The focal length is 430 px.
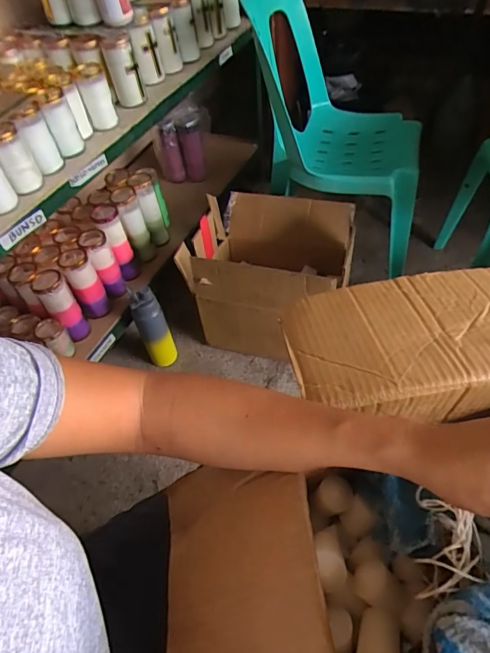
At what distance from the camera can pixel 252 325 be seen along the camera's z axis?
46.25 inches

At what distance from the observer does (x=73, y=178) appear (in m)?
0.906

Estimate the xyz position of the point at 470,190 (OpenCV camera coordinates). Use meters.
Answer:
(0.677, -0.410, 1.301)

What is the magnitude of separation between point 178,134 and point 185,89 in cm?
28.5

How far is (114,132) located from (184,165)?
598 millimetres

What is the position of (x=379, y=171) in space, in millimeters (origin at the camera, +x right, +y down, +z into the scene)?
(370, -428, 1192)

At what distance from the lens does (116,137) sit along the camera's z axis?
1.006m

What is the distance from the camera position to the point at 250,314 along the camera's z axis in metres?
1.146

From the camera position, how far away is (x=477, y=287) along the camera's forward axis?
460 mm

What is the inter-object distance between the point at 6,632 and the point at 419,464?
0.808ft

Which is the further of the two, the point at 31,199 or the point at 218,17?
the point at 218,17

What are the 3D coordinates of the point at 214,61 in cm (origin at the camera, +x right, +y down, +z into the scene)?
(-9.3, -81.5, 133.1)

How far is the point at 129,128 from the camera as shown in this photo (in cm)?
102.1

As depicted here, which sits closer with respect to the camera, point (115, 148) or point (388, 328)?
point (388, 328)

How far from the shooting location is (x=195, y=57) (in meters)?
1.247

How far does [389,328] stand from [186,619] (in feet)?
1.007

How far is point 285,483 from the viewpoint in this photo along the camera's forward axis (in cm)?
33.4

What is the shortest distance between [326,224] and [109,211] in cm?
61.2

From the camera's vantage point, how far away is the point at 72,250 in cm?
110.6

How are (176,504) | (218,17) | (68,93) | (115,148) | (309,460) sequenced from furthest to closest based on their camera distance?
1. (218,17)
2. (115,148)
3. (68,93)
4. (176,504)
5. (309,460)

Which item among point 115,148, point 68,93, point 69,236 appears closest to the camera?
point 68,93

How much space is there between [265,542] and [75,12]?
1.264 meters

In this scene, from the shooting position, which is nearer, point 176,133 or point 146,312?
point 146,312
